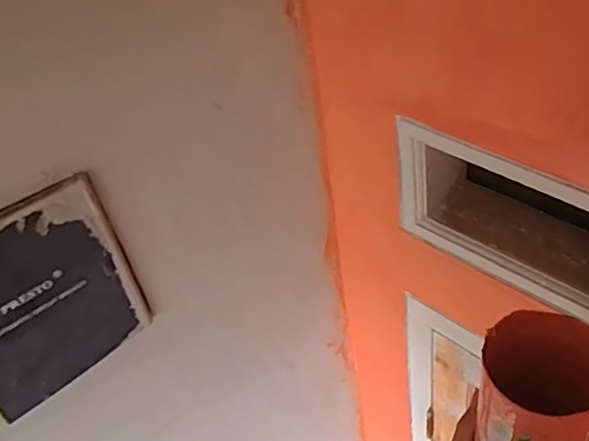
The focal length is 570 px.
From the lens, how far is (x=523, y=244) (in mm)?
581

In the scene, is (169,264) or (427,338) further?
(427,338)

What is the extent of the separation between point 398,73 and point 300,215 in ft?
0.759

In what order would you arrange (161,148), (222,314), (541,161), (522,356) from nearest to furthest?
(522,356)
(541,161)
(161,148)
(222,314)

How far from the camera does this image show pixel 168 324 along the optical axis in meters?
0.629

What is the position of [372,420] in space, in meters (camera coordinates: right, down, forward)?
(0.180, 0.448, 1.301)

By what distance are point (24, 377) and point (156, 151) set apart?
0.713 ft

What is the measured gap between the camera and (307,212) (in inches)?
28.16

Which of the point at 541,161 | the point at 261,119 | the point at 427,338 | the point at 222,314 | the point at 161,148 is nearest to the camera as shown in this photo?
the point at 541,161

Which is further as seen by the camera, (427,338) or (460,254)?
(427,338)

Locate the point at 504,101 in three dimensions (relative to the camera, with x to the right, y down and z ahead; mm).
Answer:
(181, -103, 464)

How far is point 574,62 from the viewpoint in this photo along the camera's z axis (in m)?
0.392

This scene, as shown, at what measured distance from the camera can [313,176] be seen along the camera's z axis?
0.694 m

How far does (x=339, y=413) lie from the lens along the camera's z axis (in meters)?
1.026

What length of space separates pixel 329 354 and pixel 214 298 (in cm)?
30.5

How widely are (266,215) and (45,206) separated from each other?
9.61 inches

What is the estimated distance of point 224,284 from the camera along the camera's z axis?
66.6 cm

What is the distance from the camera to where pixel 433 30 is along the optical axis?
1.586ft

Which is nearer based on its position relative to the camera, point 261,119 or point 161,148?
point 161,148

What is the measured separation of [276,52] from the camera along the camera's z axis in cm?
57.0

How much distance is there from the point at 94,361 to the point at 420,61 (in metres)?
0.411

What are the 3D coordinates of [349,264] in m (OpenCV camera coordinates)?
(0.117, 0.092, 1.201)

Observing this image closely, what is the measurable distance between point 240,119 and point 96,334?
237 millimetres
